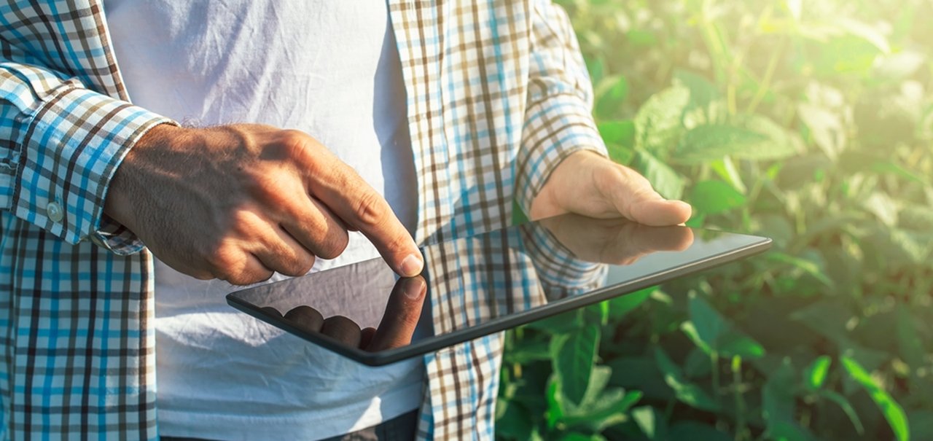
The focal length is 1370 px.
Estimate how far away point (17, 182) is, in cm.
72.0
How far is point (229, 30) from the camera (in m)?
0.764
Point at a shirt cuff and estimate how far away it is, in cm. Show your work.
Location: (77, 164)
Opposite edges: (64, 239), (90, 91)
Size in pixels = sqrt((90 - 64)^2 + (239 - 91)^2) = 150 px
Real size: about 7.7 cm
Depth = focal length * real size / size in pixels = 1370 * 7.7 / 150 = 70.3 cm
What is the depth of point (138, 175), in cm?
68.5
